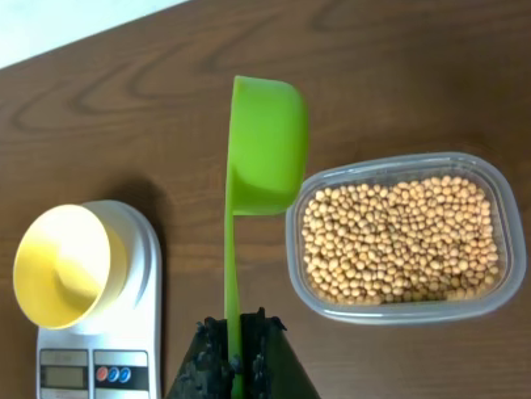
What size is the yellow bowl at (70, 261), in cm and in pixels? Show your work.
Physical size ≈ 11.2 cm
Edge pixels: (43, 214), (89, 314)
Size in the image = √((89 - 43)² + (314 - 214)²) = 110 px
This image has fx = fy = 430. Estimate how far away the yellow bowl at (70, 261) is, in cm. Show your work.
Depth = focal length × physical size / size in the image = 430 × 11.2 / 110 = 43.8 cm
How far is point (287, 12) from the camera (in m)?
0.484
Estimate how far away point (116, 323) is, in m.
0.437
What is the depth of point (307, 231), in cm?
34.3
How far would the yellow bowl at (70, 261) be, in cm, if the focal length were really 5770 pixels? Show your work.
Depth = focal length × physical size / size in the image = 5770 × 11.2 / 110 = 587.5 cm
